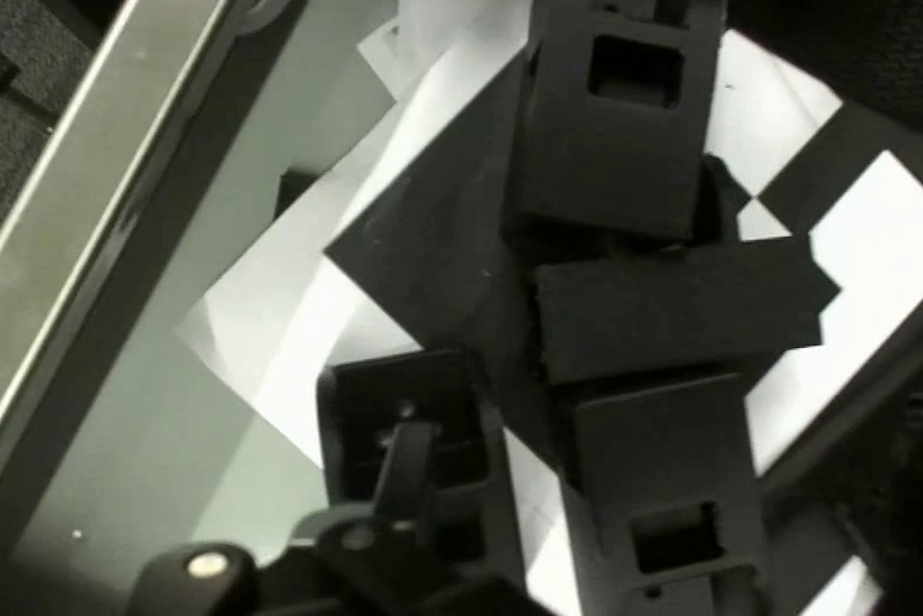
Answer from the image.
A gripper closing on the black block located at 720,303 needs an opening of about three centimetres.
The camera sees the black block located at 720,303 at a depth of twenty-three centimetres.
